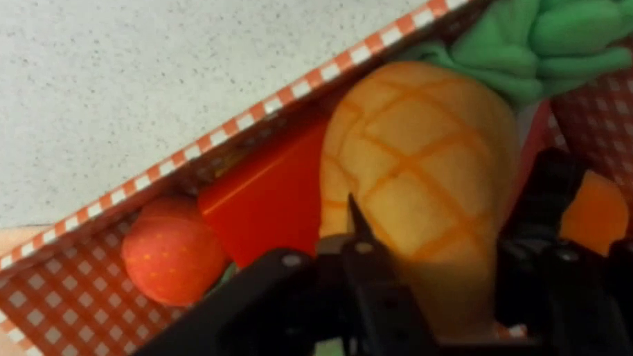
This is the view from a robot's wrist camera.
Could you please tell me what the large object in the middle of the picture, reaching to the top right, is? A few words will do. A toy pineapple
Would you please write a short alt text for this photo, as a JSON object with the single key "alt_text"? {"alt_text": "A black gripper at a toy pineapple in a checked container with other colourful items"}
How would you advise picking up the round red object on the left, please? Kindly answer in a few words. Grip gently around its sides
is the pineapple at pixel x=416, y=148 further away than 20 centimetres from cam no
